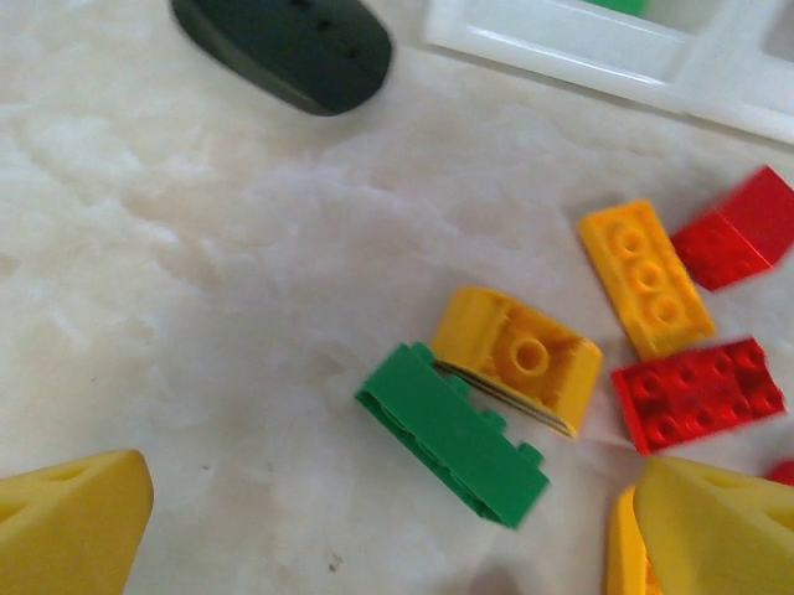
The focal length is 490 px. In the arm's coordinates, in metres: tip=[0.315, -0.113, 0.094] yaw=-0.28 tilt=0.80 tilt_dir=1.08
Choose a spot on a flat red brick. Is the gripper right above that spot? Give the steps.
Flat red brick: at (697, 394)
Where the gripper would land: (342, 472)
Offset right in the image ≈ 0.129 m
Offset up in the image ≈ 0.027 m
Image right, in the arm's axes = (cos(yaw), sin(yaw)) = (cos(-0.28), sin(-0.28)) = (0.961, -0.276)
Image up, in the arm's axes = (-sin(yaw), cos(yaw)) = (0.276, 0.961)
Move = offset right · image right + offset up · image up = 0.129 · (0.961, -0.276) + 0.027 · (0.276, 0.961) = (0.131, -0.010) m
Target = tip + move = (0.315, -0.113) + (0.131, -0.010) = (0.446, -0.123) m
Distance to move = √(0.131² + (-0.010)²) = 0.131 m
Lined up (within 0.02 m)? 0.131 ≥ 0.02, so no
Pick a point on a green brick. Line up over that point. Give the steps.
Green brick: at (453, 434)
Where the gripper would land: (342, 472)
Offset right in the image ≈ 0.030 m
Offset up in the image ≈ 0.012 m
Image right, in the arm's axes = (cos(yaw), sin(yaw)) = (cos(-0.28), sin(-0.28)) = (0.961, -0.276)
Image up, in the arm's axes = (-sin(yaw), cos(yaw)) = (0.276, 0.961)
Move = offset right · image right + offset up · image up = 0.030 · (0.961, -0.276) + 0.012 · (0.276, 0.961) = (0.032, 0.003) m
Target = tip + move = (0.315, -0.113) + (0.032, 0.003) = (0.347, -0.110) m
Distance to move = √(0.032² + 0.003²) = 0.032 m
Lined up before the move (within 0.02 m)? 0.032 ≥ 0.02, so no
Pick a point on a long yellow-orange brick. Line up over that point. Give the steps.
Long yellow-orange brick: at (645, 279)
Where the gripper would land: (342, 472)
Offset right in the image ≈ 0.124 m
Offset up in the image ≈ 0.076 m
Image right, in the arm's axes = (cos(yaw), sin(yaw)) = (cos(-0.28), sin(-0.28)) = (0.961, -0.276)
Image up, in the arm's axes = (-sin(yaw), cos(yaw)) = (0.276, 0.961)
Move = offset right · image right + offset up · image up = 0.124 · (0.961, -0.276) + 0.076 · (0.276, 0.961) = (0.140, 0.039) m
Target = tip + move = (0.315, -0.113) + (0.140, 0.039) = (0.455, -0.074) m
Distance to move = √(0.140² + 0.039²) = 0.145 m
Lined up before the move (within 0.02 m)? 0.145 ≥ 0.02, so no
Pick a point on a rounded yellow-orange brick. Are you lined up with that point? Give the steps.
Rounded yellow-orange brick: at (521, 360)
Where the gripper would land: (342, 472)
Offset right in the image ≈ 0.061 m
Offset up in the image ≈ 0.038 m
Image right, in the arm's axes = (cos(yaw), sin(yaw)) = (cos(-0.28), sin(-0.28)) = (0.961, -0.276)
Image up, in the arm's axes = (-sin(yaw), cos(yaw)) = (0.276, 0.961)
Move = offset right · image right + offset up · image up = 0.061 · (0.961, -0.276) + 0.038 · (0.276, 0.961) = (0.069, 0.020) m
Target = tip + move = (0.315, -0.113) + (0.069, 0.020) = (0.384, -0.093) m
Distance to move = √(0.069² + 0.020²) = 0.072 m
Lined up (within 0.02 m)? 0.072 ≥ 0.02, so no
